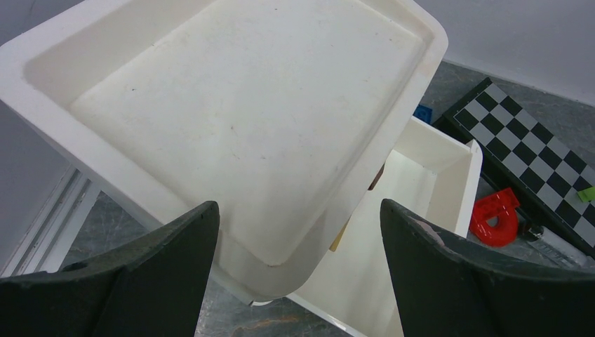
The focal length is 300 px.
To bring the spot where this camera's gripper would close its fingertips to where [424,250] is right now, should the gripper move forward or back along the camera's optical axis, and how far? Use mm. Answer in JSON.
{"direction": "back", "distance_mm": 54}

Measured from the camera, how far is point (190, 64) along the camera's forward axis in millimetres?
214

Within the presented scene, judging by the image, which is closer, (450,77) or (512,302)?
(512,302)

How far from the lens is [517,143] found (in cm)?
51.8

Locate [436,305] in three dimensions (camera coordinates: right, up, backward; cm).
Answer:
(3.9, -4.0, -8.7)

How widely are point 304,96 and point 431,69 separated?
0.362ft

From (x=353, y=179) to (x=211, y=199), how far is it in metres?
0.09

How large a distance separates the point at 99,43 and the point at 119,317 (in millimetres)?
177

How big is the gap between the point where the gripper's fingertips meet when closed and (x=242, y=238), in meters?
0.04

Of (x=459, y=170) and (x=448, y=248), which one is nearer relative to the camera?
(x=448, y=248)

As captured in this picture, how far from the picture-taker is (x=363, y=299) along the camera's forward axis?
12.81 inches

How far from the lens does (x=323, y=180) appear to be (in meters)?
0.20

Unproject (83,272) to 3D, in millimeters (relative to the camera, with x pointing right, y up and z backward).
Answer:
(-49, -23, -67)

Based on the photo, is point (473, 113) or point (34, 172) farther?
point (473, 113)

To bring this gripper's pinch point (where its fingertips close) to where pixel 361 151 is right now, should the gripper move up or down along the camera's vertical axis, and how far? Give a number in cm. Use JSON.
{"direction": "up", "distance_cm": 3.1}

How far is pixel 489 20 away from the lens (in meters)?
0.57

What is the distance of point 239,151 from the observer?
19.3 centimetres

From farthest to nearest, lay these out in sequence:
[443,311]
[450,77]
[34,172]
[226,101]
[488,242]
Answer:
[450,77] → [488,242] → [34,172] → [226,101] → [443,311]

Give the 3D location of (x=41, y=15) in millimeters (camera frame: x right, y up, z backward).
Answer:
(-295, 173, -339)

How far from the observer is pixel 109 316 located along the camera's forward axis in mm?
63

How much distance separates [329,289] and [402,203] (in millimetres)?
141

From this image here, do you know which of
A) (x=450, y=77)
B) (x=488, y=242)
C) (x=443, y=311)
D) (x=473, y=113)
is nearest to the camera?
(x=443, y=311)

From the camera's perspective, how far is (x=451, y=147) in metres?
0.36

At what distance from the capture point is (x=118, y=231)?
14.99 inches

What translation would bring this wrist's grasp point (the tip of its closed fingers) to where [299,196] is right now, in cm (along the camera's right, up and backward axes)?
(0.0, 0.2, -3.9)

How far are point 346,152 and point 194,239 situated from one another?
0.407 ft

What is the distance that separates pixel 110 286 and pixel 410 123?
0.34 meters
